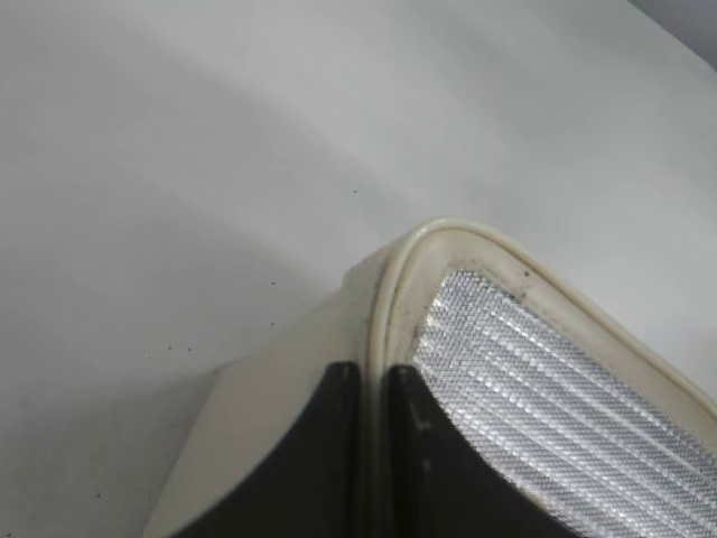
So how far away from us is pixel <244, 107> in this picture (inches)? 10.8 in
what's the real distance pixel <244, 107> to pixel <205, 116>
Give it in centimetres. 2.1 cm
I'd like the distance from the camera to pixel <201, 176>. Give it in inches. 10.0 in
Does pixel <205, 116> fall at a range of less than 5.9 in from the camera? no
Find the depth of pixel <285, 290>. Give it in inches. 10.1 in
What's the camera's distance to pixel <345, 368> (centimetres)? 11.2 cm
